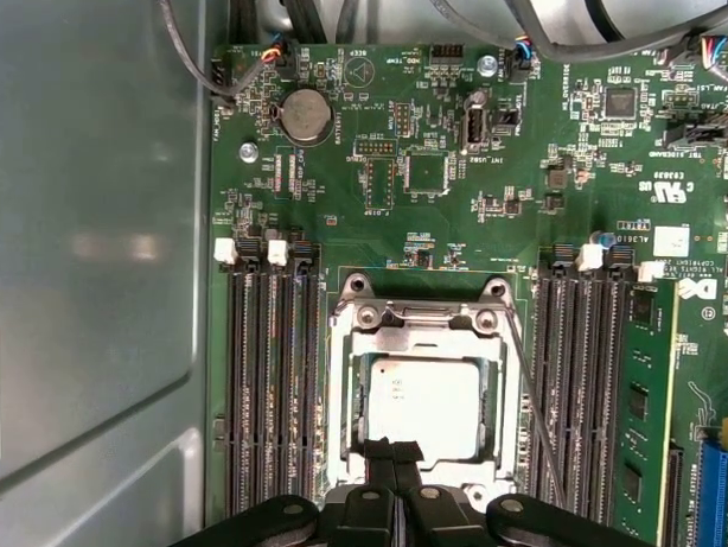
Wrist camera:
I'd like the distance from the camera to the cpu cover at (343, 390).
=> The depth is 19.2 cm.
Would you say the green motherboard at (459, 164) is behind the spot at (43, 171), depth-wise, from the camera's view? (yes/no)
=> Yes.
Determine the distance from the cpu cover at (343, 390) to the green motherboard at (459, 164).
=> Around 10.3 cm.
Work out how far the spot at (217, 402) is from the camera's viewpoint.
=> I'd estimate 19.6 cm.
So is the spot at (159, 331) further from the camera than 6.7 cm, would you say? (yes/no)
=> Yes.
